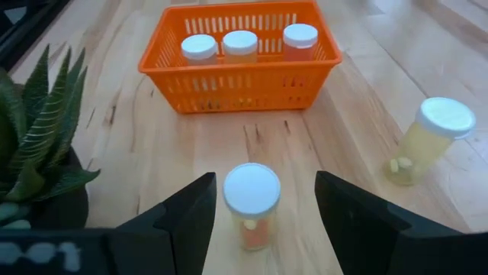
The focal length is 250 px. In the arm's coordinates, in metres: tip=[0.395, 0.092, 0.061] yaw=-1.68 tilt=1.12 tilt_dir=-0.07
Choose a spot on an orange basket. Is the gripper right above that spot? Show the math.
Orange basket: pixel (240, 85)
Spot straight below the gripper: (268, 186)
Error right in the picture ≈ -0.016 m
Error up in the picture ≈ 0.105 m
Picture right, in the arm's axes = (cos(yaw), sin(yaw)) = (cos(-1.68), sin(-1.68)) = (-0.109, -0.994)
Picture up, in the arm's axes = (-sin(yaw), cos(yaw)) = (0.994, -0.109)
Move = error right × picture right + error up × picture up = -0.016 × (-0.109, -0.994) + 0.105 × (0.994, -0.109) = (0.106, 0.004) m
New position = tip + move = (0.395, 0.092) + (0.106, 0.004) = (0.501, 0.096) m
Distance to move = √(0.106² + 0.004²) = 0.106 m
Lined up (within 0.02 m)? 0.106 ≥ 0.02, so no
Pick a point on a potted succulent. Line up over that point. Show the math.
Potted succulent: pixel (34, 145)
Spot straight below the gripper: (268, 186)
Error right in the picture ≈ -0.097 m
Error up in the picture ≈ 0.006 m
Picture right, in the arm's axes = (cos(yaw), sin(yaw)) = (cos(-1.68), sin(-1.68)) = (-0.109, -0.994)
Picture up, in the arm's axes = (-sin(yaw), cos(yaw)) = (0.994, -0.109)
Move = error right × picture right + error up × picture up = -0.097 × (-0.109, -0.994) + 0.006 × (0.994, -0.109) = (0.017, 0.096) m
New position = tip + move = (0.395, 0.092) + (0.017, 0.096) = (0.412, 0.188) m
Distance to move = √(0.017² + 0.096²) = 0.097 m
Lined up before moving (within 0.02 m)? 0.097 ≥ 0.02, so no
